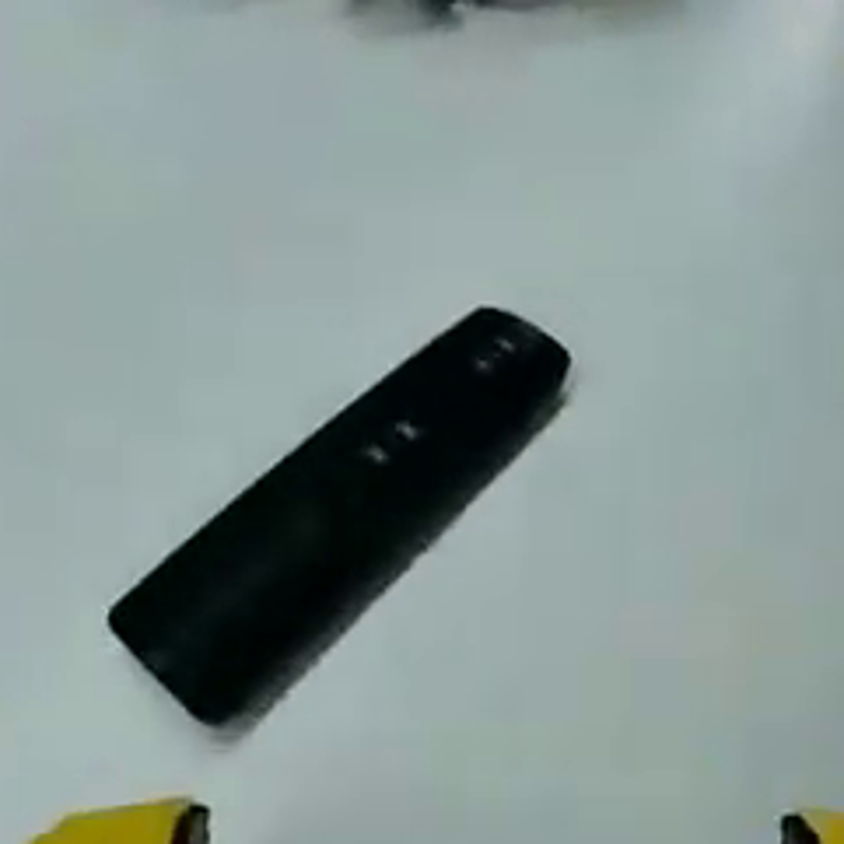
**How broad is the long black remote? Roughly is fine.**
4 centimeters

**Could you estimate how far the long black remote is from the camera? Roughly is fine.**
17 centimeters

